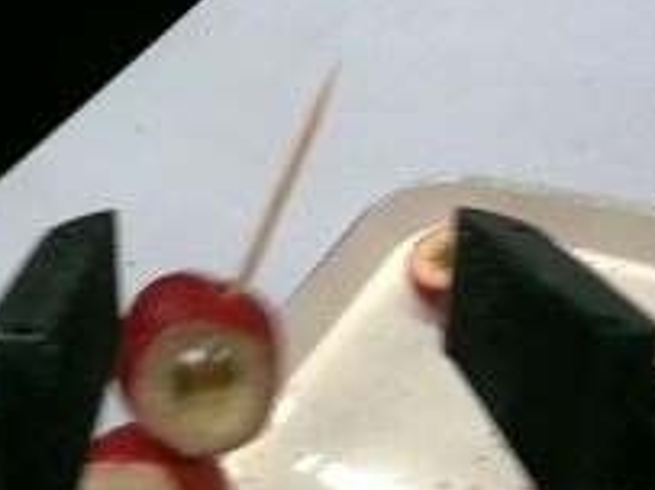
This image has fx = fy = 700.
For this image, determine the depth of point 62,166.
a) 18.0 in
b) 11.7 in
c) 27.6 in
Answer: a
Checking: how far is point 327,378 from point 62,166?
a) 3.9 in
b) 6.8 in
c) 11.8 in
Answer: c
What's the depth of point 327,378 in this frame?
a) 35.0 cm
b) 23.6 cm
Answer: b
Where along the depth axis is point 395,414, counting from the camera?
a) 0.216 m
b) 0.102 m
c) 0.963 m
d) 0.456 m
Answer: a
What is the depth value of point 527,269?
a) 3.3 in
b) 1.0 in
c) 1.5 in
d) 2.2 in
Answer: a
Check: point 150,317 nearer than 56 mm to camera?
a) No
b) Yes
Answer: a
